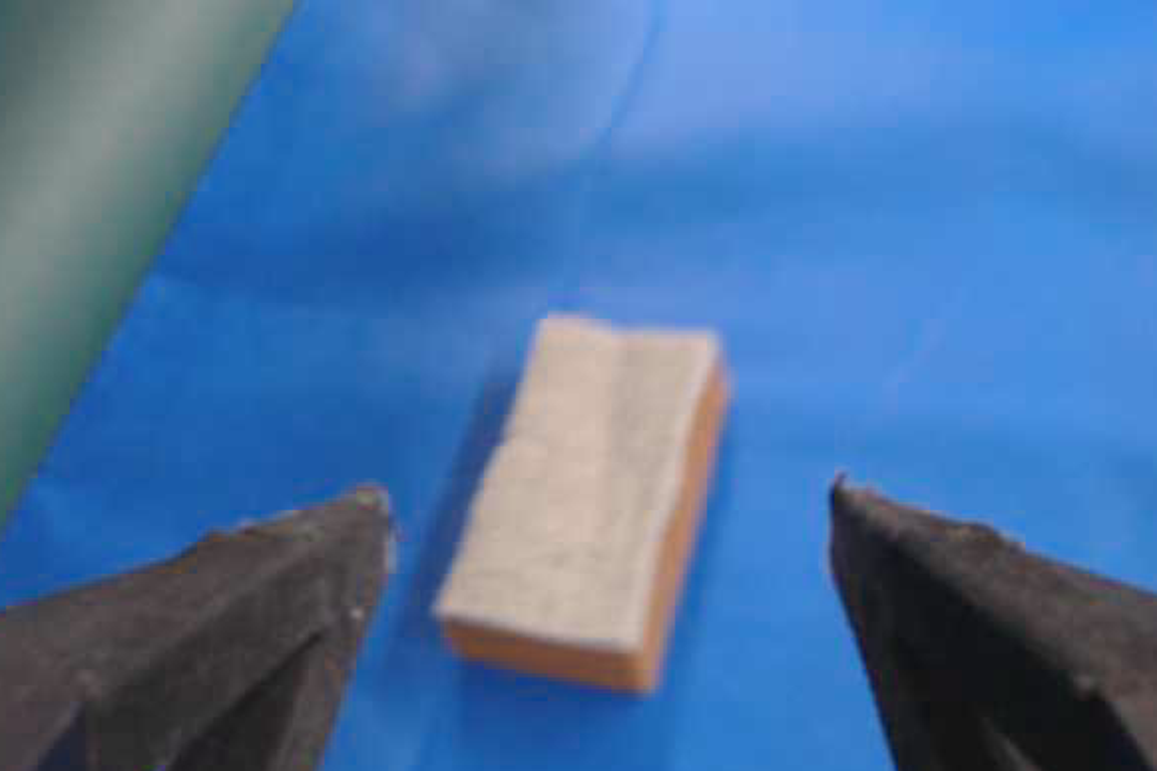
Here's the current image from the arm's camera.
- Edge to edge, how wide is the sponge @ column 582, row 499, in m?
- 0.065 metres.
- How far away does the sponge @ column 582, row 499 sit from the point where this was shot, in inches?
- 14.0 inches.
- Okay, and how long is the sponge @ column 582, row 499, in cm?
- 11.0 centimetres.
